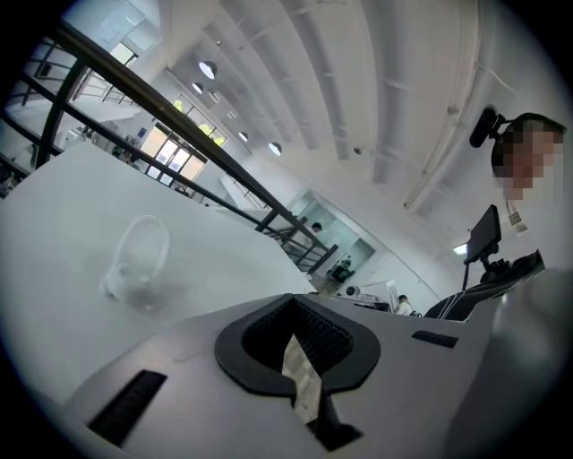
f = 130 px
If you measured straight from the point at 389,246 to the point at 340,203 with a ruler, what would you get in meters?
=> Approximately 2.10 m.
ok so the point at 182,162 and the point at 340,203, which one is further away from the camera in this shot
=> The point at 182,162.
Depth estimate for the point at 375,174, please. [meters]
=> Approximately 3.74 m.
Quick one: the point at 389,246 nearer the lens than the point at 271,143?
=> Yes.
If I'm looking through this camera, how far away is the point at 272,159 in meters?
=> Approximately 6.42 m.
Report the depth value at the point at 389,188. [meters]
=> Approximately 3.88 m.
What's the 3D distance the point at 272,159 to the point at 182,162 in meters?
=> Approximately 4.90 m.
what's the real distance the point at 389,188 to the point at 375,174
[meters]
=> Approximately 0.73 m.
